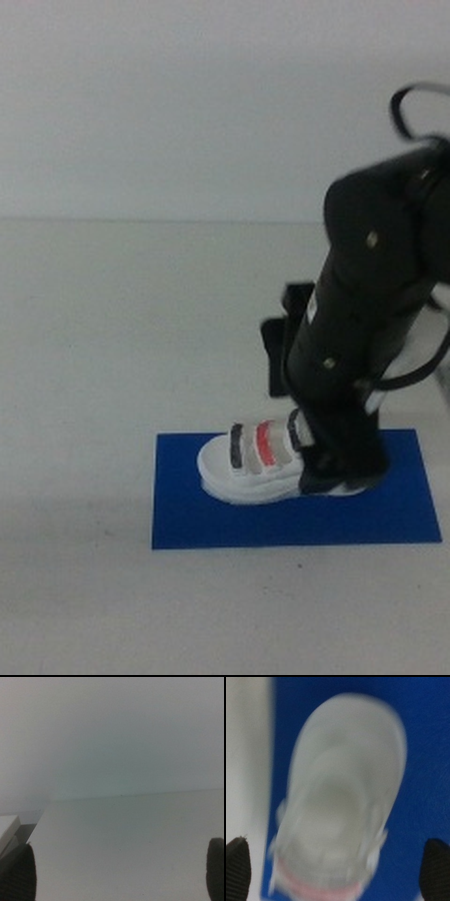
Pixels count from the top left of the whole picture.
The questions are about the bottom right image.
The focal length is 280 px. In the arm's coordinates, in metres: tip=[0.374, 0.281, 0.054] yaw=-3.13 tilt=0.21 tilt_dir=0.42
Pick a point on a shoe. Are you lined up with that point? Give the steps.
Shoe: at (336, 795)
Where the gripper would land: (343, 816)
Gap right in the picture: about -0.005 m
Gap up in the picture: about 0.013 m
Picture right, in the arm's axes = (cos(yaw), sin(yaw)) = (cos(-3.13), sin(-3.13)) = (-1.000, -0.012)
Picture up, in the arm's axes = (-sin(yaw), cos(yaw)) = (0.012, -1.000)
Move = gap right * picture right + gap up * picture up = -0.005 * (-1.000, -0.012) + 0.013 * (0.012, -1.000) = (0.005, -0.013) m
New position = tip + move = (0.374, 0.281) + (0.005, -0.013) = (0.379, 0.268) m
Distance to move = sqrt(0.005^2 + (-0.013)^2) = 0.014 m
Lined up (within 0.02 m)? 0.014 < 0.02, so yes
